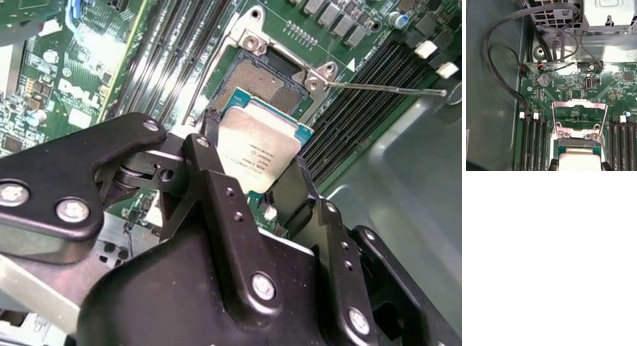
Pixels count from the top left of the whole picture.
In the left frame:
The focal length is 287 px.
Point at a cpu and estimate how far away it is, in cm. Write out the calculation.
Location: (257, 144)
Opposite edges: (217, 125), (287, 165)
Apparent span = sqrt((287 - 217)**2 + (165 - 125)**2) = 81 px
Actual span ~ 4.3 cm
Depth = focal length * actual span / apparent span = 287 * 4.3 / 81 = 15.2 cm
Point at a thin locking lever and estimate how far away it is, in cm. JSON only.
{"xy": [390, 89], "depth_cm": 13.2}
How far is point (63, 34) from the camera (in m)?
0.164
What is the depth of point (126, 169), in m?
0.100
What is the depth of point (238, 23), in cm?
16.0
